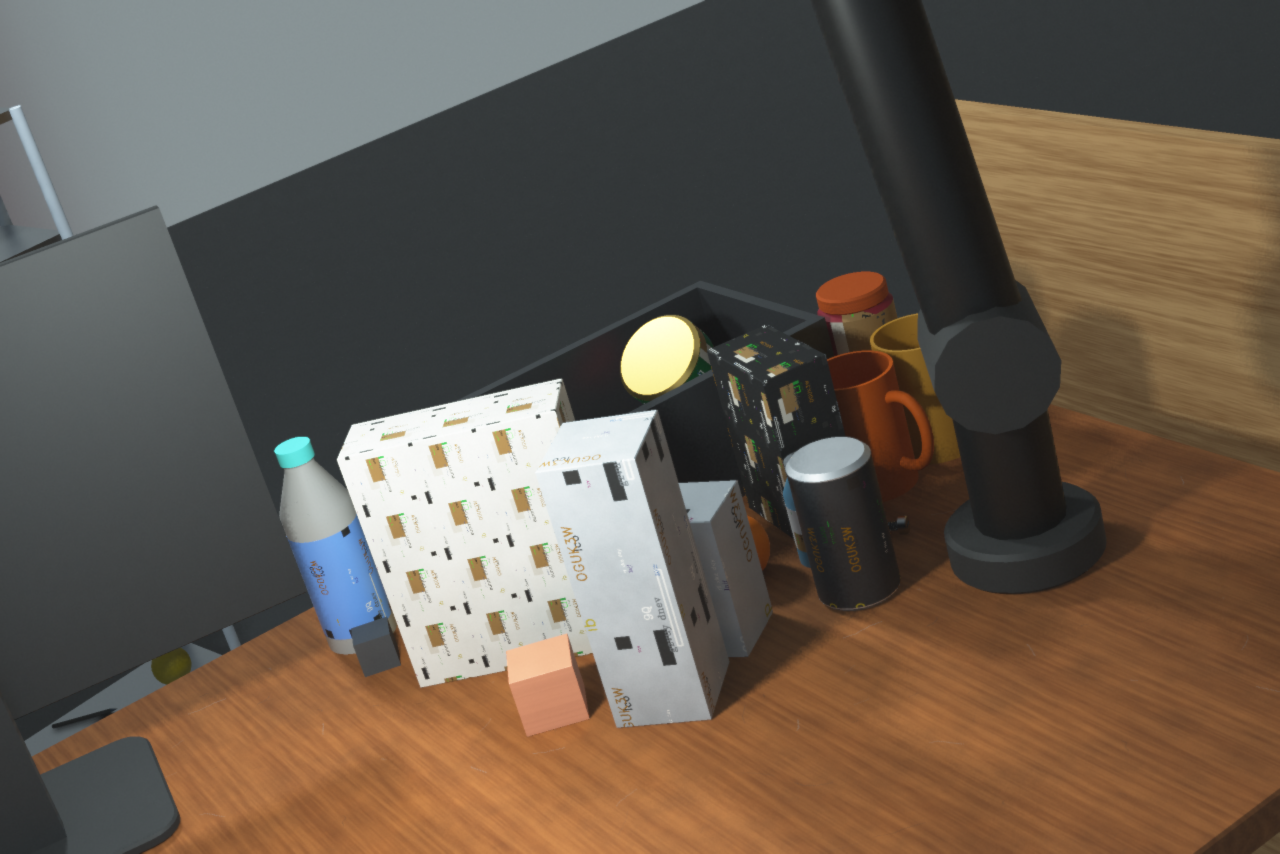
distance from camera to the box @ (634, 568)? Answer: 1.35 meters
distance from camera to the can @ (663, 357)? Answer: 1.72 meters
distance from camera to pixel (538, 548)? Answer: 1.49 meters
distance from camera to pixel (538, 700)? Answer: 1.43 meters
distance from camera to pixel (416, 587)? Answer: 1.51 meters
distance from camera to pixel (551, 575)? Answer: 1.50 meters
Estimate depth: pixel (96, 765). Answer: 1.56 meters
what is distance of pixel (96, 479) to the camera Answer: 1.43 meters
